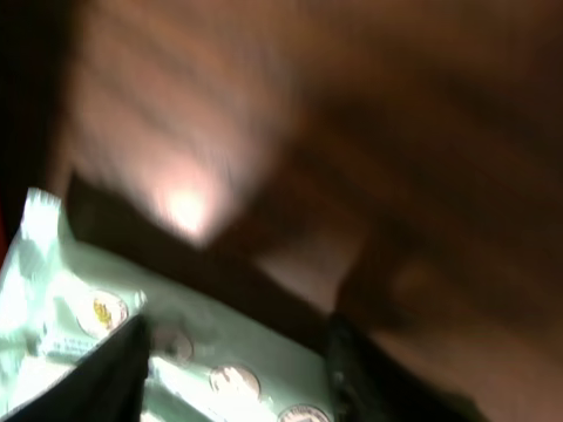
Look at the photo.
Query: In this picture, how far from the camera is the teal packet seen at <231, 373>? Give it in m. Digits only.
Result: 0.098
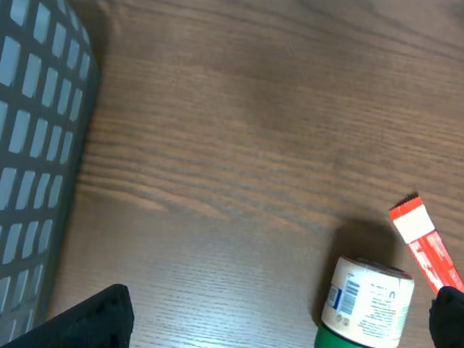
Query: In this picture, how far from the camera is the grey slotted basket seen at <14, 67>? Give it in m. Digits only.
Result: 0.202
